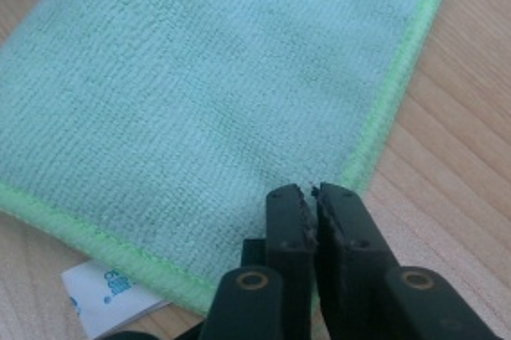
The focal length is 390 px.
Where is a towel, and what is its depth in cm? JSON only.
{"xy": [173, 96], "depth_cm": 11.3}
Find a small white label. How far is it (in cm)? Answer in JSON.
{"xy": [112, 299], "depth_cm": 10.6}
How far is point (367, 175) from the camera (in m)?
0.12
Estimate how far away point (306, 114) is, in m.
0.12
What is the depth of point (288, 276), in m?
0.07
